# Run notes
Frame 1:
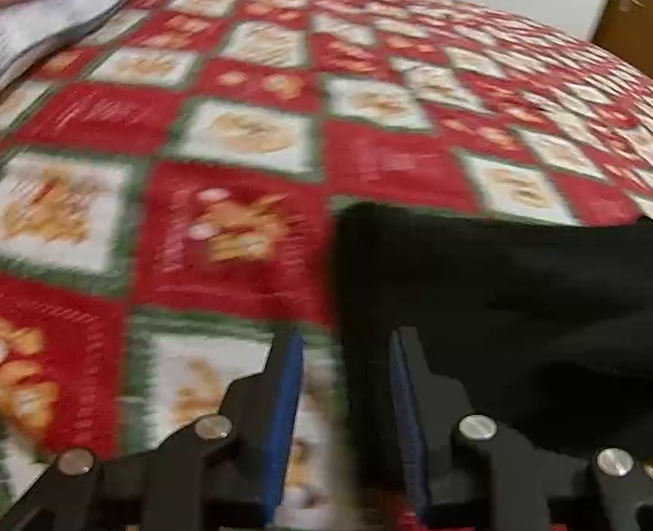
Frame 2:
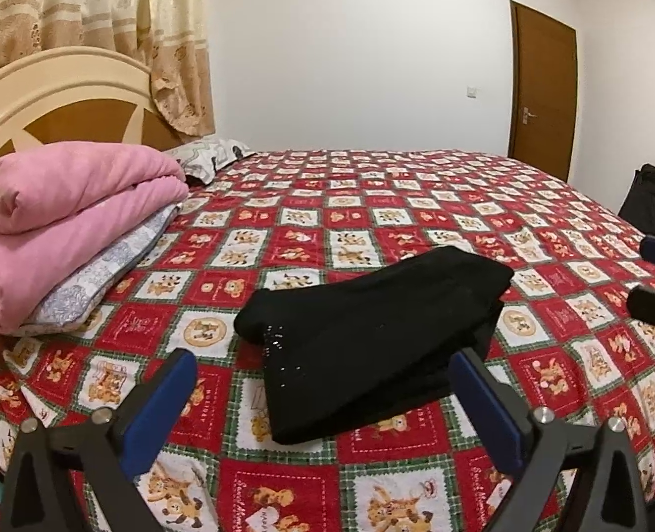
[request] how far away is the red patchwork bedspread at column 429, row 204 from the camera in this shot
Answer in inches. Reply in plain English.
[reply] Its depth is about 28.1in.
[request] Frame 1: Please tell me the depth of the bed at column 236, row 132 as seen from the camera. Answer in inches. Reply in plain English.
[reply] It's roughly 10.9in from the lens.
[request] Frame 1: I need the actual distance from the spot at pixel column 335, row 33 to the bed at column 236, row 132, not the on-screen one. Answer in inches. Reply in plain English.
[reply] approx 13.1in
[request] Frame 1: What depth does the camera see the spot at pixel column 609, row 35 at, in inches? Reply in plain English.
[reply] 86.5in from the camera.
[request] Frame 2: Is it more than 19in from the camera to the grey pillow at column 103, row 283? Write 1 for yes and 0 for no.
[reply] 0
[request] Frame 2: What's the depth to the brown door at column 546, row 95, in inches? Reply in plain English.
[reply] Depth: 76.8in.
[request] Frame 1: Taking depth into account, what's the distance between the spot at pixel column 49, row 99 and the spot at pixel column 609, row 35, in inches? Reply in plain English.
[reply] approx 119.9in
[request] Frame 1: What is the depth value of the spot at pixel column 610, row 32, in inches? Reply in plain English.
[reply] Looks like 86.0in.
